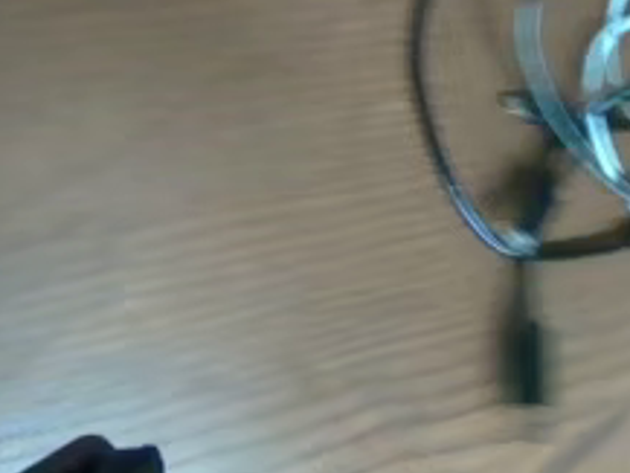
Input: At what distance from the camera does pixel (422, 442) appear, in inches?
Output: About 12.6 inches
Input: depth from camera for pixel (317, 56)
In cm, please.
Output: About 31.0 centimeters
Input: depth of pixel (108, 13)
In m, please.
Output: About 0.286 meters
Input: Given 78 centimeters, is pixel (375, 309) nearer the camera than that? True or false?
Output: True
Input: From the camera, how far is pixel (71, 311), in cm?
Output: About 28.1 centimeters
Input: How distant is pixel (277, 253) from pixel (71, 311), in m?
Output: About 0.061 meters
